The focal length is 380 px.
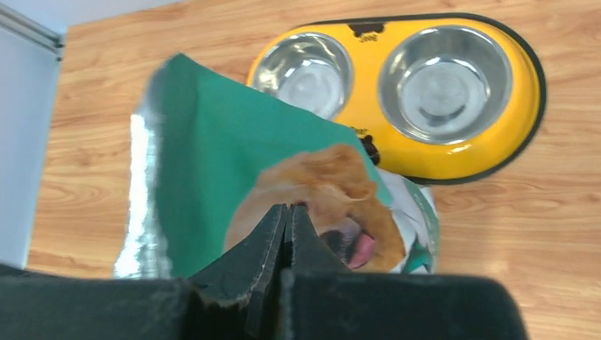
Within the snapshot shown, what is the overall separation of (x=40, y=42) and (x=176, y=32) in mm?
342

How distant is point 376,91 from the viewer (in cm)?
43.7

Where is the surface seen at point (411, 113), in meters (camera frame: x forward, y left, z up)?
(0.452, -0.133, 0.068)

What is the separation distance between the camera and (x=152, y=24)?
2.174 feet

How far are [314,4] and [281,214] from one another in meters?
0.486

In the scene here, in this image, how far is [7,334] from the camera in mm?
31

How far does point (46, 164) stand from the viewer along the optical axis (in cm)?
69.0

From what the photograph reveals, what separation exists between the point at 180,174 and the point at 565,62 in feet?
1.473

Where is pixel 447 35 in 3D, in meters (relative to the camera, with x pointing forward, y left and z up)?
(0.427, -0.167, 0.153)

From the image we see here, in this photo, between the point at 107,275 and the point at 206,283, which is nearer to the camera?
the point at 206,283

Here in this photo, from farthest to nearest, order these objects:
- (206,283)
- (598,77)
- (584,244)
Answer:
(598,77) → (584,244) → (206,283)

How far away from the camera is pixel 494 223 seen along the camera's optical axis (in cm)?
40.6

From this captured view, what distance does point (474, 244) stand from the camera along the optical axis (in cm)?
40.9

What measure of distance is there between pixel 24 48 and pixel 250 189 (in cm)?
80.6

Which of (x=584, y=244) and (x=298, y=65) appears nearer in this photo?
(x=584, y=244)

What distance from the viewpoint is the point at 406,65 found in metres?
0.451

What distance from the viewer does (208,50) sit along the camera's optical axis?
60.3cm

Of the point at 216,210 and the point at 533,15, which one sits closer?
the point at 216,210

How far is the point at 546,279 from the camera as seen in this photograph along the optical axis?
37.9 centimetres

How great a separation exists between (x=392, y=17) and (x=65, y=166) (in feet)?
1.989

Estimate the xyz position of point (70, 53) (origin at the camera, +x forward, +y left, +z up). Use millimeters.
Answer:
(730, 452, 228)

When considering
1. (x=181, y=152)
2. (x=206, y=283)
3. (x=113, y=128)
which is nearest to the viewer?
(x=206, y=283)

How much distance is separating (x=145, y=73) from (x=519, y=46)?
0.561 metres
